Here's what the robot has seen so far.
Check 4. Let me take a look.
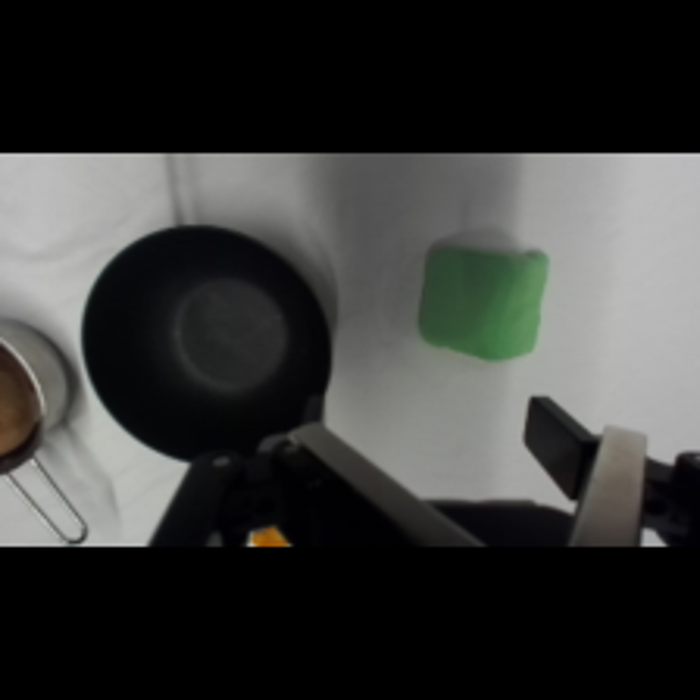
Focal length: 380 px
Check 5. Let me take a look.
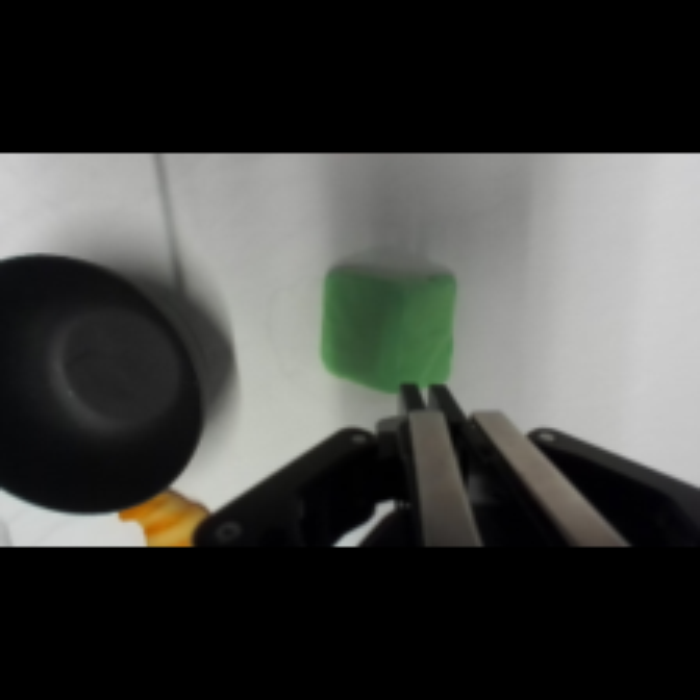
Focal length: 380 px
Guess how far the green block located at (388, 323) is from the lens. Depth: 24.8 cm.
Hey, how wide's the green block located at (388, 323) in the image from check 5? Maybe 9.1 cm.
